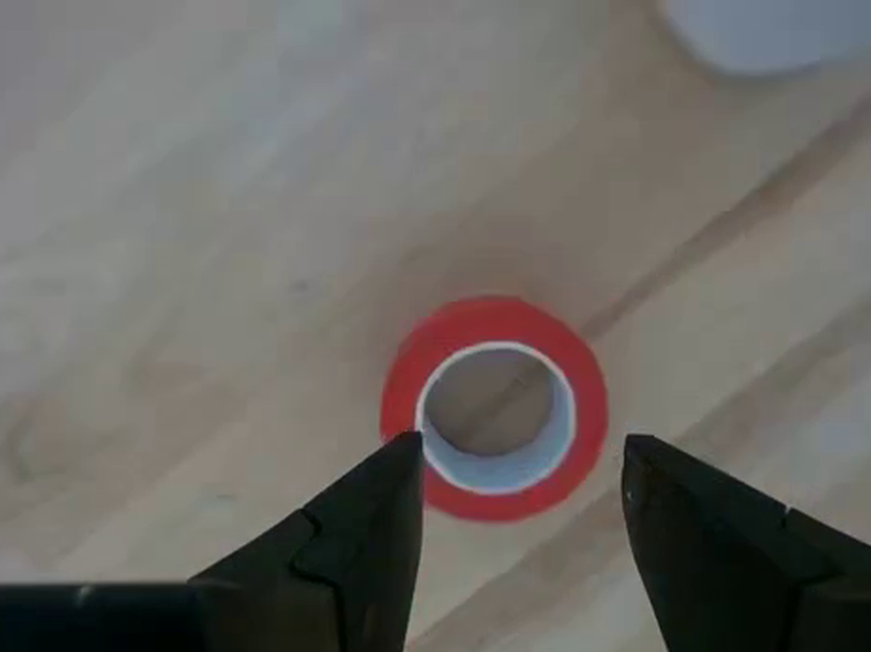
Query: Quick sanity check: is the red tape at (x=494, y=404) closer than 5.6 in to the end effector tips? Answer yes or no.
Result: yes
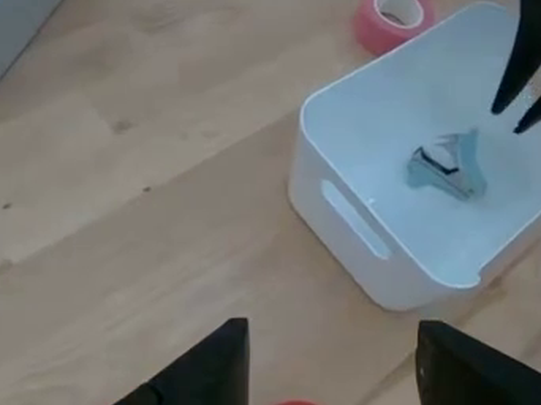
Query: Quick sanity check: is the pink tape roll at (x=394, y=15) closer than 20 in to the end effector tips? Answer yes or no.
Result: yes
